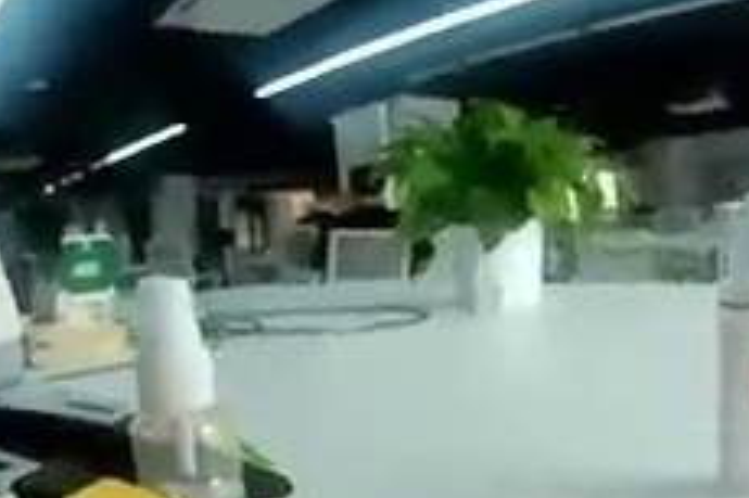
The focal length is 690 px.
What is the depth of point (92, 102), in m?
5.172
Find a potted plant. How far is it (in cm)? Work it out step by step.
Location: (493, 177)
Opposite edges: (400, 137), (542, 230)
Span in the image = √((542 − 400)² + (230 − 137)²) = 170 px
Physical span ≈ 24.0 cm
Depth = focal length × physical span / span in the image = 690 × 24.0 / 170 = 97.4 cm
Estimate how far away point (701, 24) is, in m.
4.194
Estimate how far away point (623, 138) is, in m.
4.694
